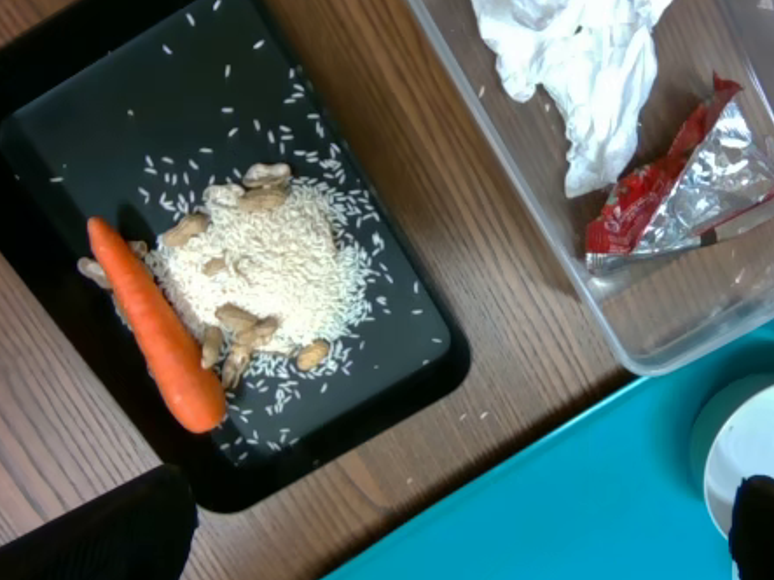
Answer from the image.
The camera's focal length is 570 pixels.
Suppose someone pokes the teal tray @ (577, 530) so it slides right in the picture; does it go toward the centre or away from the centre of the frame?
away from the centre
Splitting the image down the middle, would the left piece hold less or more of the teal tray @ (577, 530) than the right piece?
less
